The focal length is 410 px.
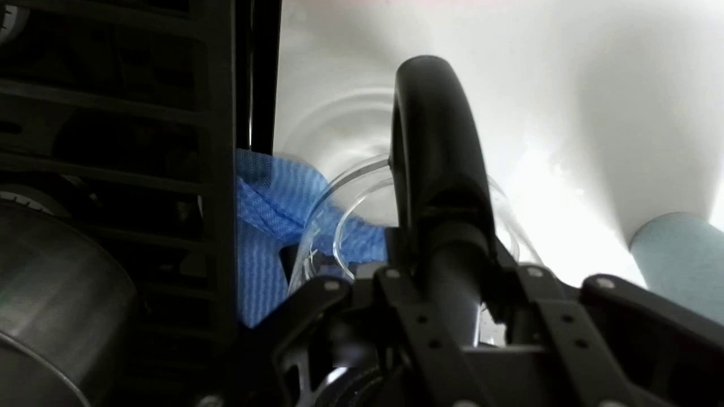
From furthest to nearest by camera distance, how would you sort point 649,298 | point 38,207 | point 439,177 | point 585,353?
1. point 38,207
2. point 439,177
3. point 649,298
4. point 585,353

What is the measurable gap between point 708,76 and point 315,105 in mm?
244

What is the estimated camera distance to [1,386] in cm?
33.4

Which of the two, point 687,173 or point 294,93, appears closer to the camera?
point 294,93

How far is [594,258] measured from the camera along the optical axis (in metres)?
0.340

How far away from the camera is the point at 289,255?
310 millimetres

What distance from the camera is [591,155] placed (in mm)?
288

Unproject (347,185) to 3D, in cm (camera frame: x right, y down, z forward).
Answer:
(-1.2, -1.5, 29.8)

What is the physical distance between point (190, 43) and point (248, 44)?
0.033m

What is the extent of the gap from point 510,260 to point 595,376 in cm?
6.3

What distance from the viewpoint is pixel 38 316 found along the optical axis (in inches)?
9.17

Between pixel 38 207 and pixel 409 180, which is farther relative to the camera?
pixel 38 207

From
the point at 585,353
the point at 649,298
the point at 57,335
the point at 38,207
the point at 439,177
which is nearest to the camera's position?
the point at 585,353

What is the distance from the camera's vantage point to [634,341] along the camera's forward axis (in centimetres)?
10.9

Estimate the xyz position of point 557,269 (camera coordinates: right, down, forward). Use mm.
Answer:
(162, 53, 348)

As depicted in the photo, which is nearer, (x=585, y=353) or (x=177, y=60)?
(x=585, y=353)

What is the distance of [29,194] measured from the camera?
0.327m

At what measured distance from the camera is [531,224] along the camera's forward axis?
12.73 inches

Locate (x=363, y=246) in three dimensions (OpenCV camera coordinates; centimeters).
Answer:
(0.0, 3.1, 31.8)

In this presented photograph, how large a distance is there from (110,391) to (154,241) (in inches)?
4.12

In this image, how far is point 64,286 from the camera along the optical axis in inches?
10.05

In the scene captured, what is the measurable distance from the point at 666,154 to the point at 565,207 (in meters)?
0.072

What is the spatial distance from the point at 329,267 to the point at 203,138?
0.422 feet
